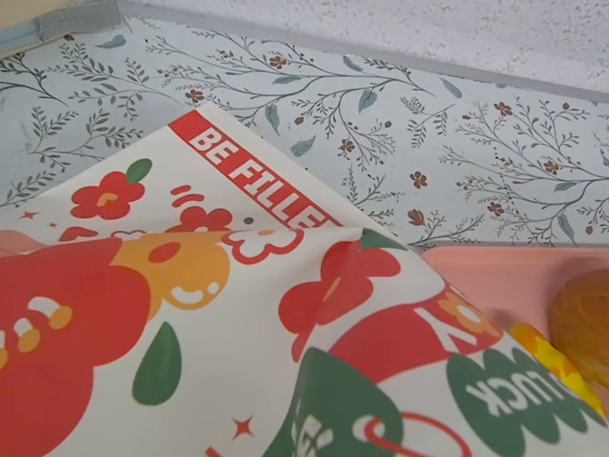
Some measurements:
Q1. From the camera's viewpoint, is the point at column 349, row 2 closer in than the point at column 27, row 385? Yes or no?
A1. No.

Q2. how far apart the point at column 27, row 385 and the point at column 114, row 349
In centimetres, please.
A2. 2.6 cm.

Q3. camera to the point at column 228, row 130 distance pls
In centimetres, please.
A3. 23.1 cm.

Q4. Where along the depth axis is the point at column 337, row 423, counting from the camera? In centimetres, please.
A4. 8.8 cm.

